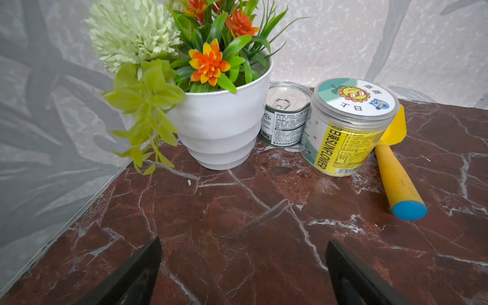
[request] From the wrist cam's point of view, where is the flower pot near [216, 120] relative to the gripper's aim, horizontally and vertically?
[reply] left 2.4 cm; up 4.2 cm
[request] I'm aiming for the yellow toy shovel: left or right from here?
[reply] right
[request] Robot, how far forward along the approach axis is the flower pot from your fingertips?
[reply] 8.7 cm
[request] What's the depth to the yellow toy shovel?
[reply] 16.1 cm
